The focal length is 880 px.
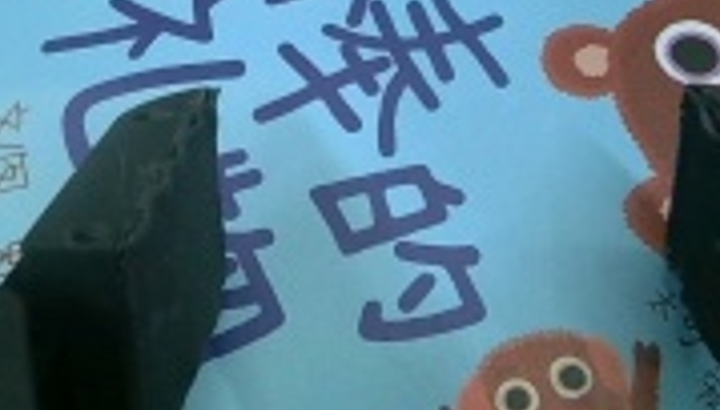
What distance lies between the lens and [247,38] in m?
0.13

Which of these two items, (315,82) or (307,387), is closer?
(307,387)

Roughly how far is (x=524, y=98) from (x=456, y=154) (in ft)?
0.04

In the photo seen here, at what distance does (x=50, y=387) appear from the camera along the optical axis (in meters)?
0.07

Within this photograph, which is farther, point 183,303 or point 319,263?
point 319,263

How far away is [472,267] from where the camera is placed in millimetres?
109

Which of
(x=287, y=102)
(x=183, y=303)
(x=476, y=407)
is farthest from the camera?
(x=287, y=102)

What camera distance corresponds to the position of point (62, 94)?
125 mm

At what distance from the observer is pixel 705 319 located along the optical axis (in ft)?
0.32

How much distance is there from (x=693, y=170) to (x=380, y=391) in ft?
0.14

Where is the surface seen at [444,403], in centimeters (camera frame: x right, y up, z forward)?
(1.0, -2.2, 10.1)

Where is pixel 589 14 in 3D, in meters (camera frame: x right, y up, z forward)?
(0.034, 0.028, 0.126)

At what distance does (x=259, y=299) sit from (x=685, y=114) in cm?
5.4

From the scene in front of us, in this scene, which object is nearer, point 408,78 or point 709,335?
point 709,335

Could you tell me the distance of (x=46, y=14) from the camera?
0.435ft

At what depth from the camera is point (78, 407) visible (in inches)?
2.78

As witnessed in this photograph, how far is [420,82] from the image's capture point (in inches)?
4.81

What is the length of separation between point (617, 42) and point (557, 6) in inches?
0.42

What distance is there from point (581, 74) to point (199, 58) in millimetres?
55

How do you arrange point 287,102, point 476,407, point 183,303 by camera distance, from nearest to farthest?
point 183,303 → point 476,407 → point 287,102

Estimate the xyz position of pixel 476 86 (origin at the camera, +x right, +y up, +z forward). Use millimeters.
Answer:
(16, 17, 121)

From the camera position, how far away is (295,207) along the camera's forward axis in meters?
0.11

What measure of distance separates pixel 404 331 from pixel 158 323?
0.128 feet
